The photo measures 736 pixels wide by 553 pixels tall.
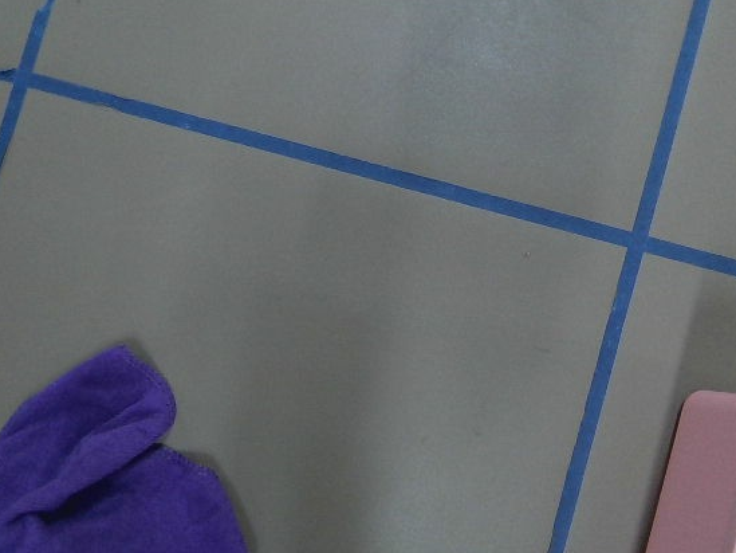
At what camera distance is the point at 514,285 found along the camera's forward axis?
0.38 meters

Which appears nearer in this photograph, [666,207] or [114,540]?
[114,540]

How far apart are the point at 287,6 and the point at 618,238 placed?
0.832 feet

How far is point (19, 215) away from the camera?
1.313 feet

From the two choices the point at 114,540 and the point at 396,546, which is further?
the point at 396,546

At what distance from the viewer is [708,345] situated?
370 millimetres

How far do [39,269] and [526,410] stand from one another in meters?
0.32

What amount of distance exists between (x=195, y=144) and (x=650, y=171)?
28.4 centimetres

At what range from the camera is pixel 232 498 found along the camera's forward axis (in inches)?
15.09

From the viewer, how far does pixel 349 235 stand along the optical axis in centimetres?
38.7

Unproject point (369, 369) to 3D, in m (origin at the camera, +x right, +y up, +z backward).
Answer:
(0.001, -0.057, -0.382)

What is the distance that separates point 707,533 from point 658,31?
0.953 feet

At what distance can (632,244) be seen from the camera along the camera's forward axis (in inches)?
14.79

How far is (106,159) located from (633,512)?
392 mm

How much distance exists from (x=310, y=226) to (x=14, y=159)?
19.6 centimetres

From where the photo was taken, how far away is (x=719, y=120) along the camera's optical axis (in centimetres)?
37.7

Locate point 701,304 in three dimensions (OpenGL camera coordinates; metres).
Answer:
(0.203, -0.017, -0.371)

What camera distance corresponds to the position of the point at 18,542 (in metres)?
0.30

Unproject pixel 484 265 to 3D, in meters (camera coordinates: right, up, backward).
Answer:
(0.072, 0.007, -0.380)

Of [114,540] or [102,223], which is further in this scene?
[102,223]

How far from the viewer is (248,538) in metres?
0.38
